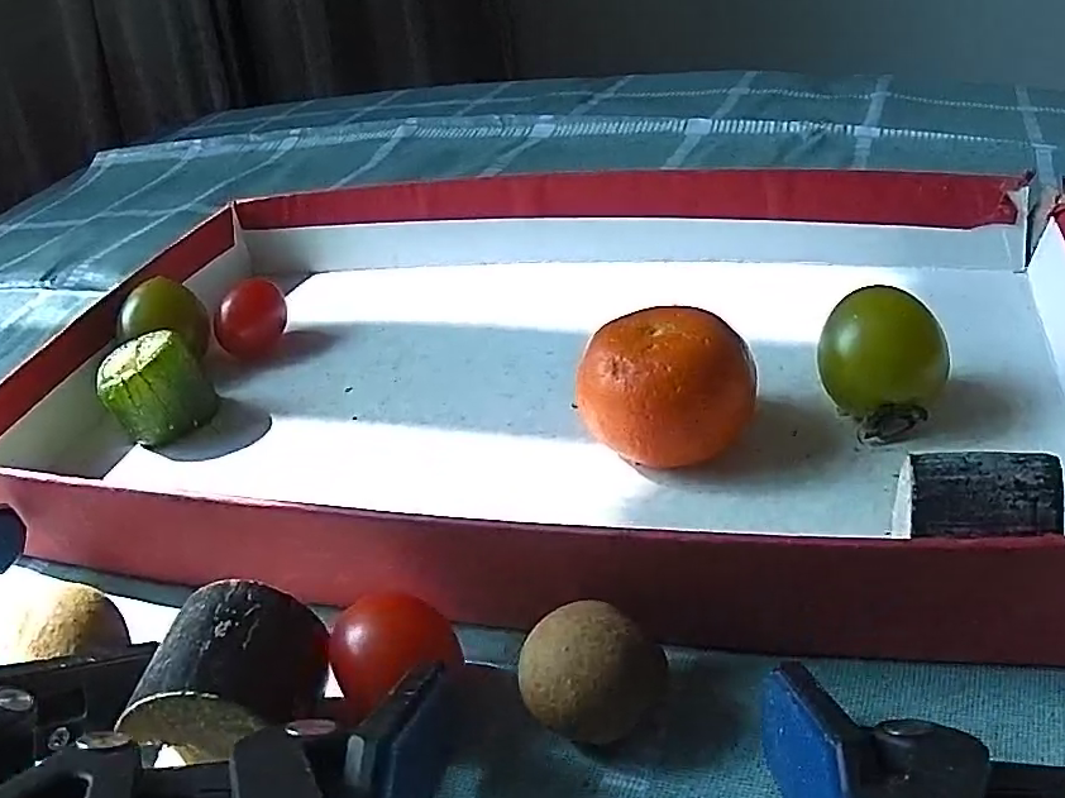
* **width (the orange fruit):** 1.7 inches
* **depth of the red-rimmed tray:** 10.2 inches
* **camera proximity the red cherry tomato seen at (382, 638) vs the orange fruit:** the red cherry tomato
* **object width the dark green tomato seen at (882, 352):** 1.3 inches
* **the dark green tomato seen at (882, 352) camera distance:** 9.0 inches
